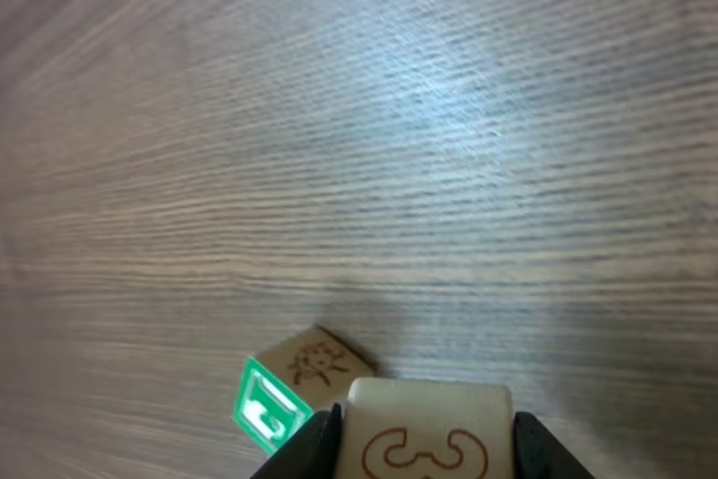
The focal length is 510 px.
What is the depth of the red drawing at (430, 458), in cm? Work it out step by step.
Real span ≈ 2.0 cm
Edges: (362, 456), (487, 460)
Span in the image = √((487 - 362)² + (460 - 456)²) = 125 px
Distance = focal length · real span / span in the image = 510 · 2.0 / 125 = 8.2 cm
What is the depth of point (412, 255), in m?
0.16
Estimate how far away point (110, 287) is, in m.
0.26
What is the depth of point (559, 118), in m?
0.12
